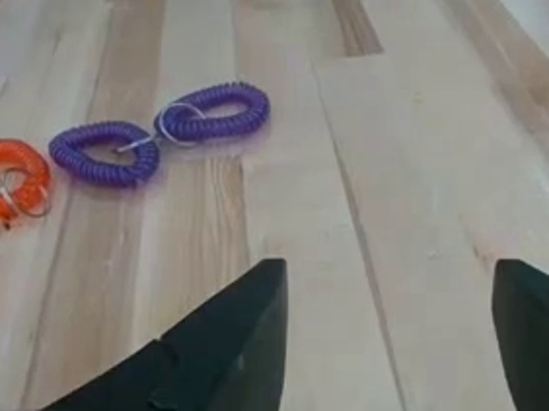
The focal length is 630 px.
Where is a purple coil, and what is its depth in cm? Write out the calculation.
Position in the image: (109, 133)
Edges: (51, 154), (158, 154)
Size in the image = 158 - 51 = 107 px
Real size ≈ 5.3 cm
Depth = focal length * real size / size in the image = 630 * 5.3 / 107 = 31.2 cm
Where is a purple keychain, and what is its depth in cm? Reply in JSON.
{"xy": [187, 127], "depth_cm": 31.4}
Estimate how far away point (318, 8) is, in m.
0.435
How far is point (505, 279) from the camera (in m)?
0.101
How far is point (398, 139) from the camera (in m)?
0.317
